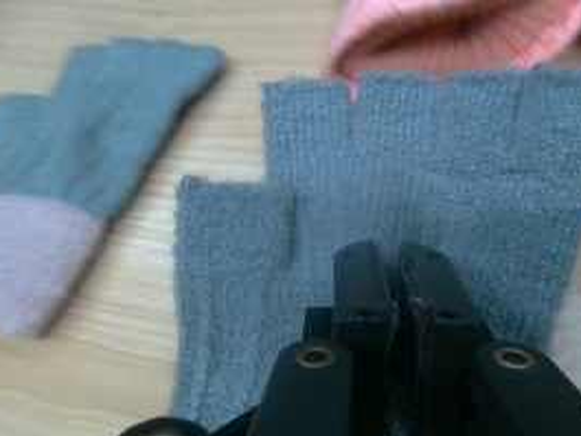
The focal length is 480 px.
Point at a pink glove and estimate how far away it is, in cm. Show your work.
Pixel: (437, 38)
Endpoints: (332, 40), (571, 40)
Size in pixels = 571 − 332 = 239 px
Actual size ≈ 8.6 cm
Distance from the camera = focal length × actual size / size in pixels = 480 × 8.6 / 239 = 17.3 cm
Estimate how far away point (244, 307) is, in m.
0.105
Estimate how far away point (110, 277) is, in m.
0.187
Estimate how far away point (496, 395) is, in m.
0.064
